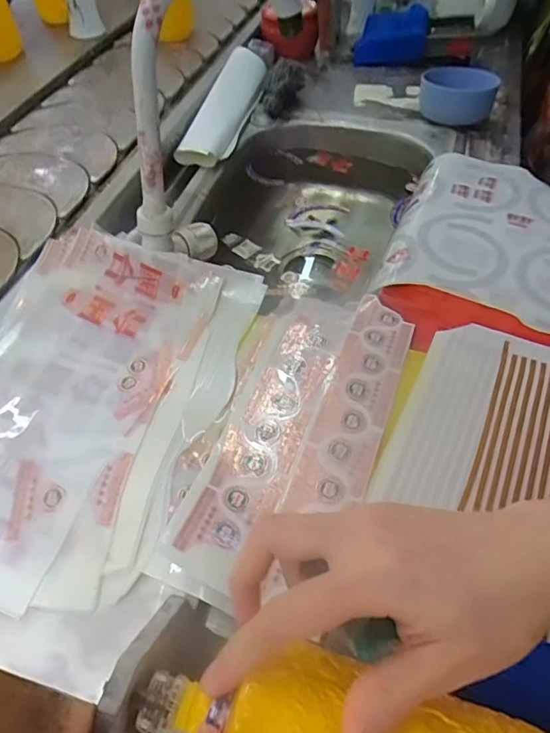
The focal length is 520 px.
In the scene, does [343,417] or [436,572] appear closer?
[436,572]

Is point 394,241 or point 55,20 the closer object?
point 394,241

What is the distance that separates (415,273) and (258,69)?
515 mm

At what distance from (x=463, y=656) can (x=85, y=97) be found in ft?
2.874

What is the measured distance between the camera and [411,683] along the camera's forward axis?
20.4 cm

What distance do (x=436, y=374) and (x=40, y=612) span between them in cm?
37.3

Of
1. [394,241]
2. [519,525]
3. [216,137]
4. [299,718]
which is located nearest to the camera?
[299,718]

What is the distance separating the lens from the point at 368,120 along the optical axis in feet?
2.699

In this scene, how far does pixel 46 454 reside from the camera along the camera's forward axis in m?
0.416

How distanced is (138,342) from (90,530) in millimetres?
185

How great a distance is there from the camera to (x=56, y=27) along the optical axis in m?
1.003

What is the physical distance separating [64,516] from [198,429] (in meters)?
0.123

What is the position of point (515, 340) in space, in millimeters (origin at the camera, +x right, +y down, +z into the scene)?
(234, -25, 508)

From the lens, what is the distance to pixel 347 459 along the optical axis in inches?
16.73

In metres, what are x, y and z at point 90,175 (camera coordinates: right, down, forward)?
(-0.237, -0.245, 0.671)

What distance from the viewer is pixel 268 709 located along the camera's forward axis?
0.207 m

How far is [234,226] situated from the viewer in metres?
0.794

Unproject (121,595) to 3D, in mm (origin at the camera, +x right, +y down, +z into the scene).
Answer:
(-107, 160, 365)

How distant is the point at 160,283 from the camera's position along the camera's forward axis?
528 mm

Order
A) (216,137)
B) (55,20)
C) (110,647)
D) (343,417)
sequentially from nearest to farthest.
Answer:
(110,647), (343,417), (216,137), (55,20)

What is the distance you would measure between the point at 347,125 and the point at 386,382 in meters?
0.532

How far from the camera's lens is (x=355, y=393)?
0.462 metres

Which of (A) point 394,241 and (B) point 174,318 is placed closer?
(B) point 174,318
